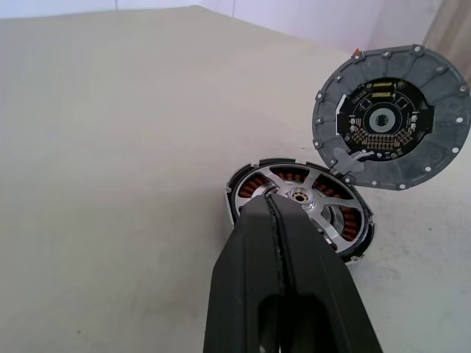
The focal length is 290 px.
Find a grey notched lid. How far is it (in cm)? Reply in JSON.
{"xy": [414, 64], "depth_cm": 14.2}
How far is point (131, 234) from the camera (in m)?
0.158
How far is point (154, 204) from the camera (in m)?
0.176
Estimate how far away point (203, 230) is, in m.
0.164
